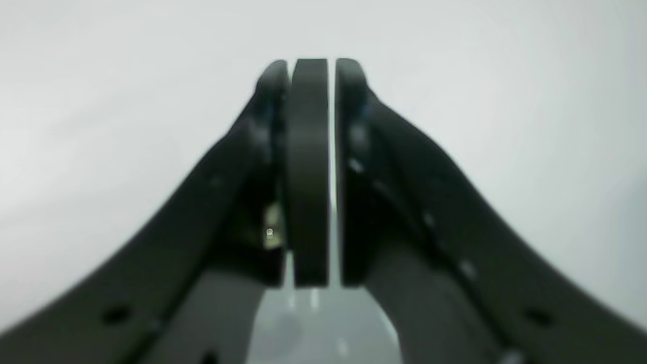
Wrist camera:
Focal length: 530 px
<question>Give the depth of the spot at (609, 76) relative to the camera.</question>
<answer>Roughly 19.1 cm from the viewpoint.</answer>
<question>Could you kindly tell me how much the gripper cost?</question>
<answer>I'm sorry, but the gripper's price can't be told from this photo.</answer>
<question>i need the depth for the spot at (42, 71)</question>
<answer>Depth: 21.8 cm.</answer>
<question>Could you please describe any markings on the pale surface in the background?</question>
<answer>It is mostly plain, with faint, blurry streaks.</answer>
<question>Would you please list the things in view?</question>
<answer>Dark gripper parts, pale background surface</answer>
